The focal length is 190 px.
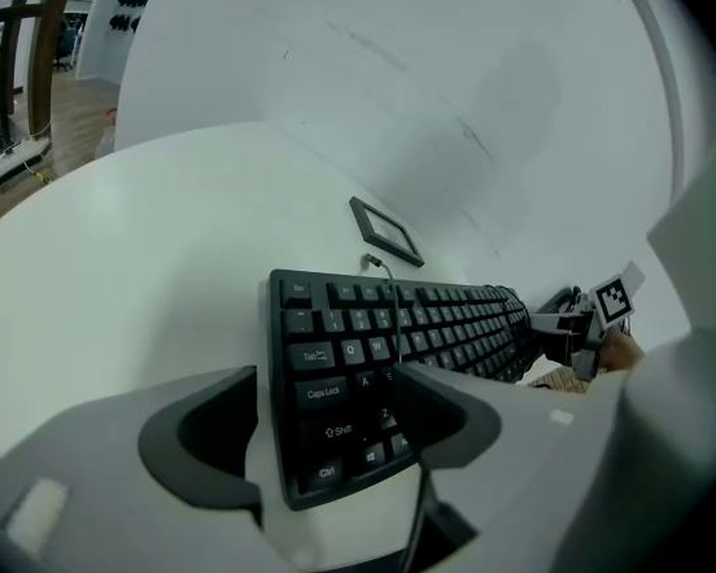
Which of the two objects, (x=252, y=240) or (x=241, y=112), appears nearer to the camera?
(x=252, y=240)

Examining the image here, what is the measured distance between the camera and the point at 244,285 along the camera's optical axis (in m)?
0.13

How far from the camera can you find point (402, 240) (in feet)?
1.26

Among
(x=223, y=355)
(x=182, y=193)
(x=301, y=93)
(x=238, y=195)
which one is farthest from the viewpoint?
(x=301, y=93)

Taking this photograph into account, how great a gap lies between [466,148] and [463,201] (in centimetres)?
14.7

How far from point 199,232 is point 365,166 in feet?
1.44

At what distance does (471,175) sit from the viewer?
0.45 meters

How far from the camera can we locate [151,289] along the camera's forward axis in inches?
3.11

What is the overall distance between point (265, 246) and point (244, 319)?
0.243 feet

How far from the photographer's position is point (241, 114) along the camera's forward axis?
325 mm

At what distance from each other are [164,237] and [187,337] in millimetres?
78

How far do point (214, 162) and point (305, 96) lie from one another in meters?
0.32

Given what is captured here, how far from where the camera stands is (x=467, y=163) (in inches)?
16.84

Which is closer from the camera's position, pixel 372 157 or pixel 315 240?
pixel 315 240

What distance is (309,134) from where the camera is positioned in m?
0.38

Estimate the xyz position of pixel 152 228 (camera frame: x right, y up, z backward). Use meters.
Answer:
(-0.147, 0.040, -0.092)

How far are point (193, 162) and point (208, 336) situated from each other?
20.1 centimetres

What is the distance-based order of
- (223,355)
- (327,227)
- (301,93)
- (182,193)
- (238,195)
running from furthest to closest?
(301,93), (327,227), (238,195), (182,193), (223,355)

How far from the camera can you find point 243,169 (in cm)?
19.9

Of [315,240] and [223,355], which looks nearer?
[223,355]

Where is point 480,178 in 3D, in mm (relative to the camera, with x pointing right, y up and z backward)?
(341, 285, -451)

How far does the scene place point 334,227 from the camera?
0.846ft

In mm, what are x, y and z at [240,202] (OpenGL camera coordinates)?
(-118, 85, -167)
